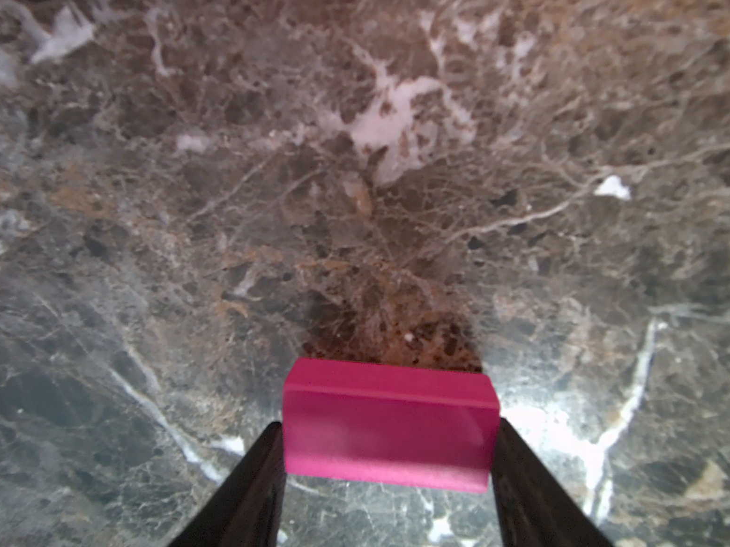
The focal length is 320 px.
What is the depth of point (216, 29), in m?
0.083
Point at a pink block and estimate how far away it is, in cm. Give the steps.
Pixel: (377, 423)
Endpoints: (282, 415), (496, 434)
Span in pixels = sqrt((496 - 282)**2 + (434 - 415)**2) = 215 px
Actual span ~ 5.9 cm
Distance = focal length * actual span / span in pixels = 320 * 5.9 / 215 = 8.8 cm
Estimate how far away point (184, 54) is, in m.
0.085
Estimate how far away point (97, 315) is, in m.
0.102
